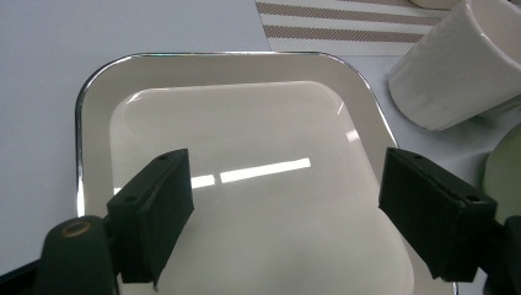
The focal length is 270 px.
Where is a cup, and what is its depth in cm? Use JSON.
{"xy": [457, 65], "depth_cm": 14.9}
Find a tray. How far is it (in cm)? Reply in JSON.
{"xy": [246, 68], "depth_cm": 14.8}
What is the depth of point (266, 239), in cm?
12.8
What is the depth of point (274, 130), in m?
0.15
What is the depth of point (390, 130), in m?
0.15
